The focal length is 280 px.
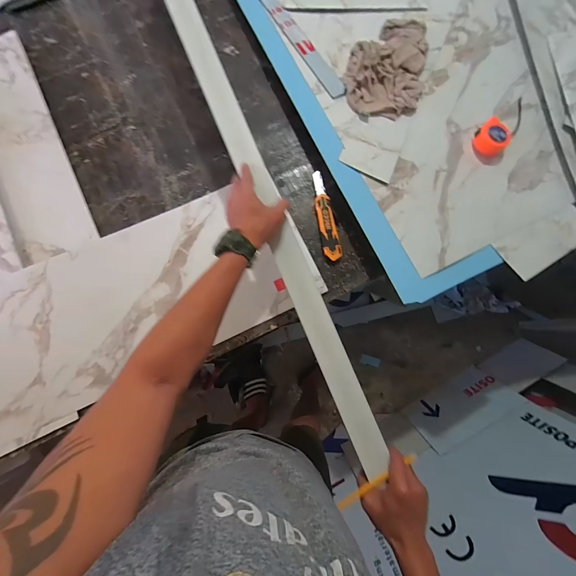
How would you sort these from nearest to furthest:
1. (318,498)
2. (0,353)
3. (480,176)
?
(318,498) → (0,353) → (480,176)

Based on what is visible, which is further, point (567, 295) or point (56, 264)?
point (567, 295)

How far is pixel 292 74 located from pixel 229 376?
1124 mm

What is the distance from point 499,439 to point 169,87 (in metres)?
1.554

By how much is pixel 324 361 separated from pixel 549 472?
1.018m

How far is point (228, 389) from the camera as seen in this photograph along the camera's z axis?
1.312 metres

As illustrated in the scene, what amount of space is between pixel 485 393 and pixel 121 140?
5.090ft

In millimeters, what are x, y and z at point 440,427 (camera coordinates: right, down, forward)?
(655, 601, 1219)

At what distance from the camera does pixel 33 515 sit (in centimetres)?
17.7

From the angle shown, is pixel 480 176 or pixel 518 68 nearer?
pixel 480 176

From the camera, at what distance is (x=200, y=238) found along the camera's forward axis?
23.63 inches

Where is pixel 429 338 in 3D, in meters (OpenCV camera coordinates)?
(0.728, 0.259, 1.455)

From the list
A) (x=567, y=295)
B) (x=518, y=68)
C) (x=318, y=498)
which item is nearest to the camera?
(x=318, y=498)

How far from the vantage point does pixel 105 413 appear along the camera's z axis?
0.263 metres

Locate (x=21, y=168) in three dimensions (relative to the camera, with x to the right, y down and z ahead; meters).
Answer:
(-0.569, -0.255, 0.606)

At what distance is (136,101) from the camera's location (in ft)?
2.145

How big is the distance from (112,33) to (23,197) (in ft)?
1.474

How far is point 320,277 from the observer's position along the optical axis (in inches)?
23.10

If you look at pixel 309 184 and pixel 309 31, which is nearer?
pixel 309 184

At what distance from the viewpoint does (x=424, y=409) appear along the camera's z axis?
1.288 meters

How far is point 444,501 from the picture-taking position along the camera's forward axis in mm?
929

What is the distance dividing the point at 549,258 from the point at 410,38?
0.613 meters

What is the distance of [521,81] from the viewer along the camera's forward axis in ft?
2.311
